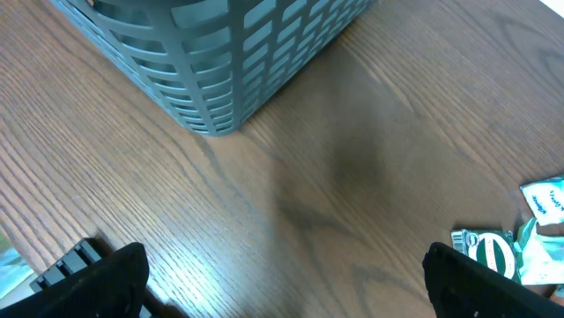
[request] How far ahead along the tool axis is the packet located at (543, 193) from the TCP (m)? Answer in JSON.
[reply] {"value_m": 0.243}
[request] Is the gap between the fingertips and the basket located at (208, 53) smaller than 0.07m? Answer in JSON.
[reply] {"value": false}
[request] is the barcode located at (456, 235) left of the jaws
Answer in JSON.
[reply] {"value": false}
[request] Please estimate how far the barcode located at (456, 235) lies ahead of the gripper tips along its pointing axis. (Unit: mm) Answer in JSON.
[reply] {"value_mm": 200}
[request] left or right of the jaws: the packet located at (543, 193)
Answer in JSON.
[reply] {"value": "right"}
